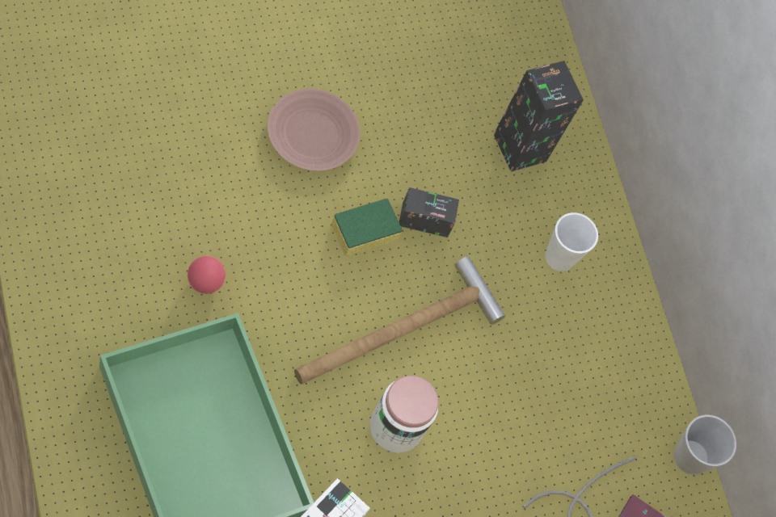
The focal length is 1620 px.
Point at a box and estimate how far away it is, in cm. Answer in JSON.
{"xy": [428, 212], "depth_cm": 250.0}
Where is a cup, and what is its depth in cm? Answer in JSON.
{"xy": [571, 241], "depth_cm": 256.5}
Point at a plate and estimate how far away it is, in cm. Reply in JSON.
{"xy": [314, 129], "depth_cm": 258.0}
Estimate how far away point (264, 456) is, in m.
2.340
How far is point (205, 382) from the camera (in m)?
2.370
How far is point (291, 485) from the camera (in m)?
2.330
